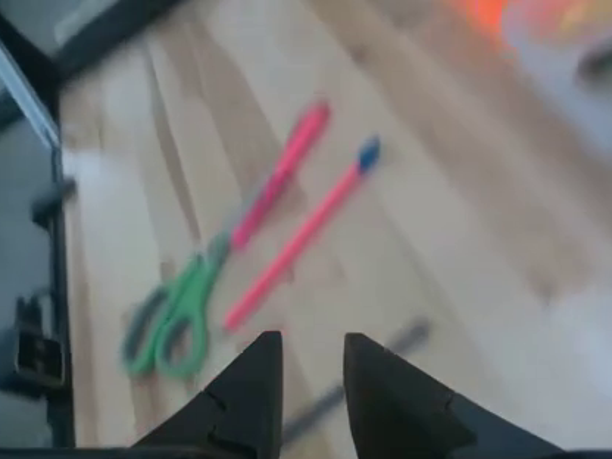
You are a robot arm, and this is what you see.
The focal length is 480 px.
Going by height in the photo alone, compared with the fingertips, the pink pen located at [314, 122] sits higher.
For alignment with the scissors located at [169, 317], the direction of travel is left.
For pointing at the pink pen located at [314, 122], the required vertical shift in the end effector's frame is up.
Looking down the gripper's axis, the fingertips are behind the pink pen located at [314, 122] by 31 cm.
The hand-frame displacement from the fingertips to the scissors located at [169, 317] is 8 cm to the left, 10 cm down and 23 cm forward.
